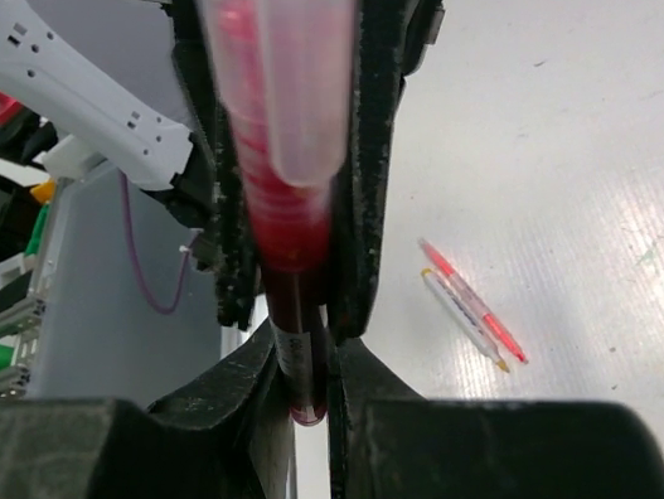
farther from camera: pixel x=294, y=326 than pixel x=194, y=173?
Answer: No
Depth check: is pixel x=470, y=222 in front of pixel x=353, y=257 from the camera's point of view?
Answer: No
How far is it from pixel x=381, y=388 over to pixel x=470, y=222 in metres?
Answer: The real-world distance between pixel x=381, y=388 and pixel x=470, y=222 is approximately 0.390 meters.
At what distance from the camera does pixel x=549, y=324 appear in metres?
Answer: Relative to the camera, pixel x=549, y=324 sits at a depth of 0.377 meters.
Can you estimate how far pixel x=180, y=106 is from pixel x=194, y=173 in metres?
Answer: The segment joining pixel x=194, y=173 and pixel x=180, y=106 has a length of 0.389 meters.
In this image, which is closer: pixel x=381, y=388 or pixel x=180, y=106?
Answer: In the comparison between pixel x=381, y=388 and pixel x=180, y=106, the closer to the camera is pixel x=381, y=388.
In three-dimensional space, how far apart are pixel x=549, y=324 and pixel x=353, y=257 in metres?
Answer: Taking depth into account, pixel x=549, y=324 and pixel x=353, y=257 are 0.349 meters apart.
